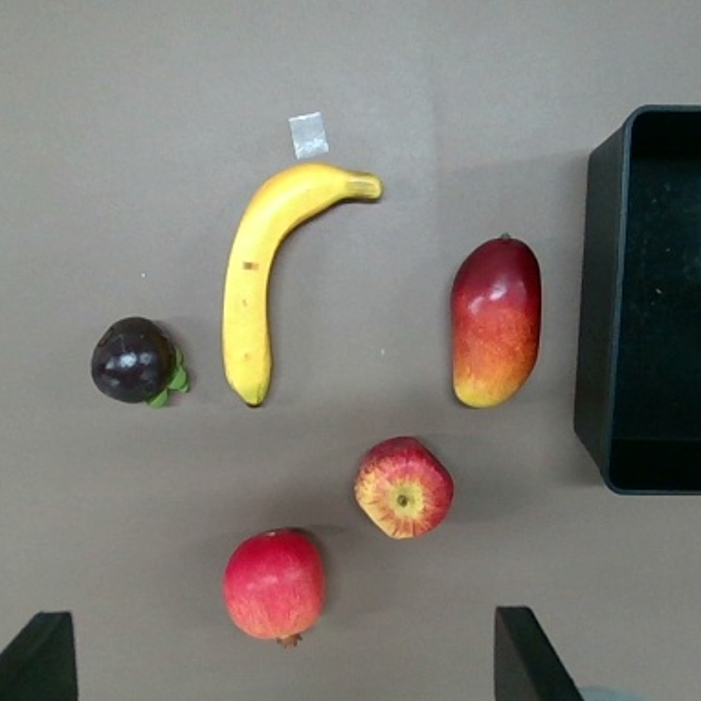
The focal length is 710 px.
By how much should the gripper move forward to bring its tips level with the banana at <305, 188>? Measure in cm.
about 35.1 cm
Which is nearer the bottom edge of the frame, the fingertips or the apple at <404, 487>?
the fingertips
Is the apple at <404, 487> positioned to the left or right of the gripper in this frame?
right
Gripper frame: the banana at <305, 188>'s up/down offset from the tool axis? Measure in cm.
up: 15.1 cm
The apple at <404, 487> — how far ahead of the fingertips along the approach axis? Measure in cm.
about 33.3 cm
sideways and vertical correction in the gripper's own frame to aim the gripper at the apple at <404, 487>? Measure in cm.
right: 5.9 cm; down: 5.9 cm
